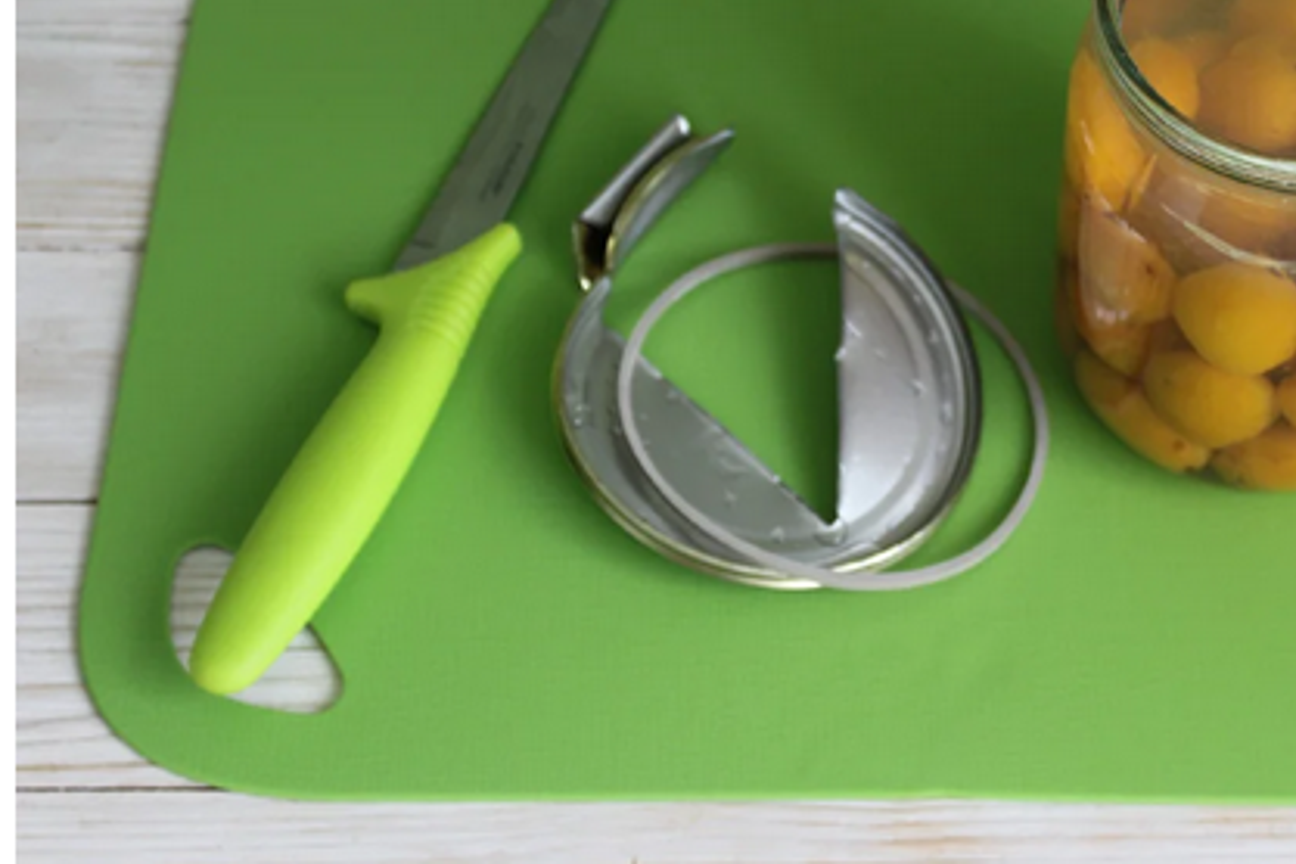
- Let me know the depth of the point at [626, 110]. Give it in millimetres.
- Approximately 727mm.
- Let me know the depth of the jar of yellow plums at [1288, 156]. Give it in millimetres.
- Approximately 605mm.
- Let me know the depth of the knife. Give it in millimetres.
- Approximately 662mm.
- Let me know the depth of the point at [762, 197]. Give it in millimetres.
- Approximately 717mm.
